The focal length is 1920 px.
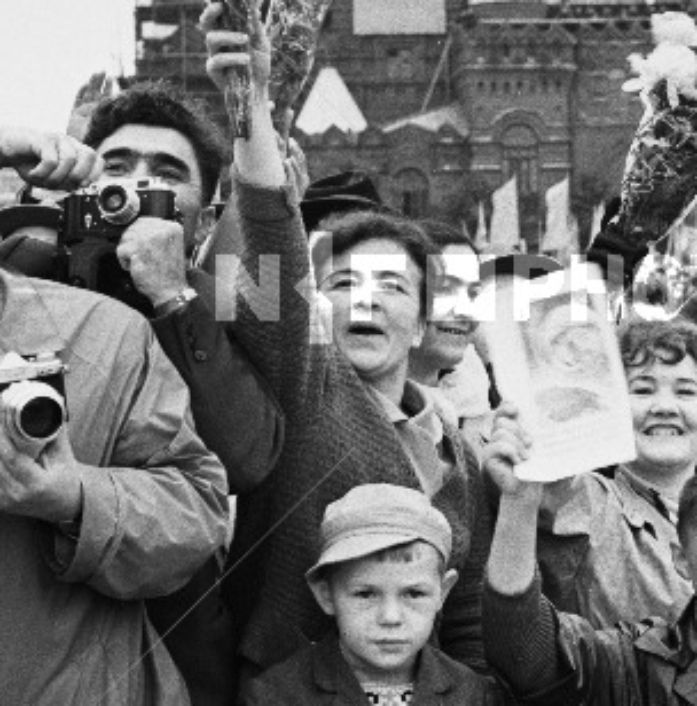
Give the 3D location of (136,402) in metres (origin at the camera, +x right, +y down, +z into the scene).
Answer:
(-0.30, 0.07, 2.79)

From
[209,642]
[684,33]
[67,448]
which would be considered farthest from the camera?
[684,33]

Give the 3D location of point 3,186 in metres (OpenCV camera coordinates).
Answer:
(-0.75, -0.37, 4.29)

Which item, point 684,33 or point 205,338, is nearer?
point 205,338

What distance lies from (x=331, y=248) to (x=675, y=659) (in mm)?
892

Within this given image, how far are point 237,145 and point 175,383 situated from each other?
1.25ft

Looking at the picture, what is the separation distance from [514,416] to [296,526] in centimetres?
47

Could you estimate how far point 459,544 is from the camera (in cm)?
312

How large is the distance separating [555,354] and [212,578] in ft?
2.15

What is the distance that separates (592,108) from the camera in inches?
1914

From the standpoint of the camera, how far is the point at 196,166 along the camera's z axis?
3769 millimetres

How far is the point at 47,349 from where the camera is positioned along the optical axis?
276 centimetres

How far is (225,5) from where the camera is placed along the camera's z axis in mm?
3137

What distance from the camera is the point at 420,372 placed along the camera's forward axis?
399 cm

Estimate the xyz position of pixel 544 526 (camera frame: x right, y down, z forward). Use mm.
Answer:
(337, 298, 3293)

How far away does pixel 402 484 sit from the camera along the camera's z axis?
10.1 ft

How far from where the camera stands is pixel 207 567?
3.05 meters

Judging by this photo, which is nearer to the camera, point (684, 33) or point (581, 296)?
point (581, 296)

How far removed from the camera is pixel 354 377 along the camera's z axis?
3159 millimetres

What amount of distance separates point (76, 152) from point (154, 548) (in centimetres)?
105

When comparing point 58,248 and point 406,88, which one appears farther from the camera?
point 406,88

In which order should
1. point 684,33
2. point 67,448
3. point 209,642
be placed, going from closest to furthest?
point 67,448 < point 209,642 < point 684,33

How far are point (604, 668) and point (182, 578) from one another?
0.65 m
